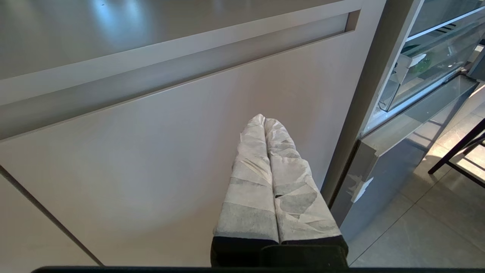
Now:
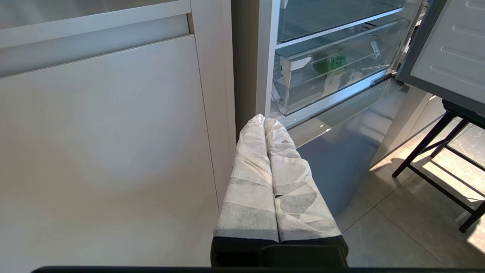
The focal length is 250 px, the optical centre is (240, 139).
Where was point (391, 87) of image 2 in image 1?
[462, 85]
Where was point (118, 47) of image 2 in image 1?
[302, 43]
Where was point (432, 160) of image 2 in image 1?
[466, 157]
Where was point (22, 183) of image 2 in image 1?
[199, 176]
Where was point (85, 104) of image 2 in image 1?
[266, 98]
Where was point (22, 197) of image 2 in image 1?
[193, 190]
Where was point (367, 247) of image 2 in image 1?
[415, 242]
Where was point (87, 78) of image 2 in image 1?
[276, 73]
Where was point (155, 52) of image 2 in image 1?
[326, 48]
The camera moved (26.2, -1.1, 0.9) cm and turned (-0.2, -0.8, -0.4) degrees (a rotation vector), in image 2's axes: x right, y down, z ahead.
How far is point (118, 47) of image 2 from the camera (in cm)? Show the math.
Same point in image 1: (302, 43)
Lens distortion: small
With the camera's turn undone = (302, 43) rotated by (0.2, 0.8, 0.4) degrees = (306, 42)
Shift in x = 306 - 118 = 188 px
Pixels from centre = 306 - 240 = 66 px
Depth = (focal length * move right - pixels from centre * move ahead) / shift = (250 * 26.2 - 66 * 0.9) / 188 = (6550 - 59.4) / 188 = 6490.6 / 188 = 34.5 cm
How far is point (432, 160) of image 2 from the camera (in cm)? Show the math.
Same point in image 1: (466, 157)
Lens distortion: small
With the camera's turn undone = (466, 157) rotated by (0.2, 0.8, 0.4) degrees = (472, 158)
Shift in x = 472 - 432 = 40 px
Pixels from centre = 472 - 240 = 232 px
Depth = (focal length * move right - pixels from centre * move ahead) / shift = (250 * 26.2 - 232 * 0.9) / 40 = (6550 - 208.8) / 40 = 6341.2 / 40 = 158.5 cm
